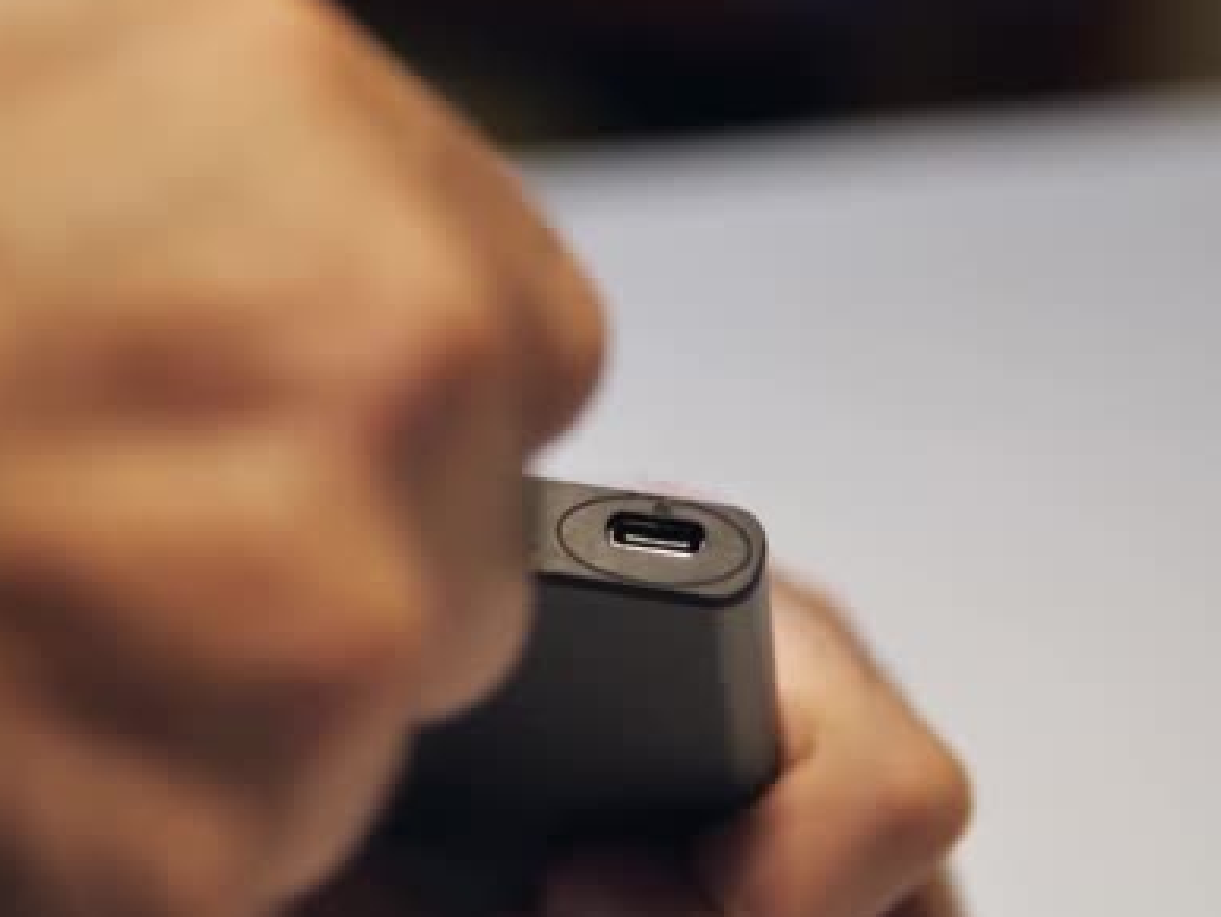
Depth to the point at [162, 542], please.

Approximately 15.7 cm

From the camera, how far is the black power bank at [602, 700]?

Approximately 24.4 cm

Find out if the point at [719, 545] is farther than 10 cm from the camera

Yes

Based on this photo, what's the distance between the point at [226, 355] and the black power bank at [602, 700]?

Approximately 9.2 cm

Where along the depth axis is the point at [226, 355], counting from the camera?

Approximately 16.1 cm

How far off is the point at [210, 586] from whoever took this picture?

Approximately 15.8 cm

